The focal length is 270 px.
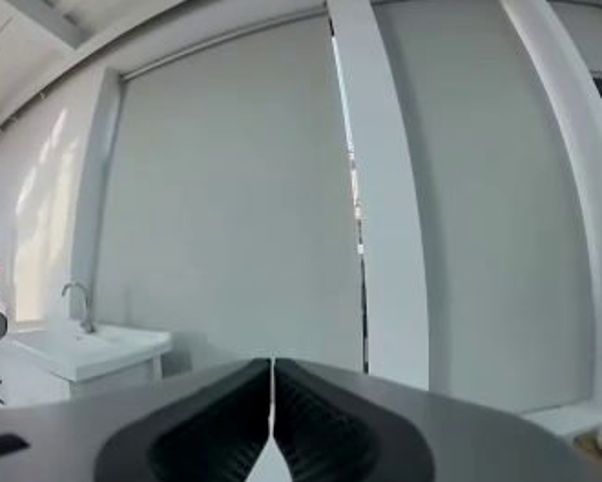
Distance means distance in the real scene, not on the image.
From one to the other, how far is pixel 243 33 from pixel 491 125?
4.822 feet

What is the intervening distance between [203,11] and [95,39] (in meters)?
0.867

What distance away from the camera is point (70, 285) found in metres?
1.140

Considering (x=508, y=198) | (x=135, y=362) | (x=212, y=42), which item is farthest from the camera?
(x=212, y=42)

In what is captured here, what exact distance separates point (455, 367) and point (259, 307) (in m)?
0.847

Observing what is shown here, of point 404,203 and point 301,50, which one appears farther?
point 301,50

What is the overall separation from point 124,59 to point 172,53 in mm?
380

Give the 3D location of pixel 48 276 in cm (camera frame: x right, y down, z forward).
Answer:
(-161.5, 26.0, 136.0)

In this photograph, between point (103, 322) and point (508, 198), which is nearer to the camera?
point (508, 198)

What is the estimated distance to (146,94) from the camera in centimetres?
153.2

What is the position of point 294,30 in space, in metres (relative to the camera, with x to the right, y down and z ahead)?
(-0.012, -1.212, 1.340)

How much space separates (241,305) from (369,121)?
0.965 metres

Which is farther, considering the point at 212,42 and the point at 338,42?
the point at 212,42

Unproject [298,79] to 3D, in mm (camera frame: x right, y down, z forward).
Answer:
(-1, -833, 1292)

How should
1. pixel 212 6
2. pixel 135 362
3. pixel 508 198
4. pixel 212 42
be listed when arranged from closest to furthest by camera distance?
1. pixel 135 362
2. pixel 508 198
3. pixel 212 6
4. pixel 212 42

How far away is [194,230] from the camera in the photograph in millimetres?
1313

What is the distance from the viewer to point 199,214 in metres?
1.316

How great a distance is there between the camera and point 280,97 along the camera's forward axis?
1300 millimetres

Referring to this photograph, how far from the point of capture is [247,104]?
1335 millimetres

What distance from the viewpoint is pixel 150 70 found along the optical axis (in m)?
1.563

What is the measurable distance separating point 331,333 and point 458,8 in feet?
5.981

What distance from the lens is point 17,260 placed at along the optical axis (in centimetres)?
150.1

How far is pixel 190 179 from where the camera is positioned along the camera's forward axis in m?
1.355
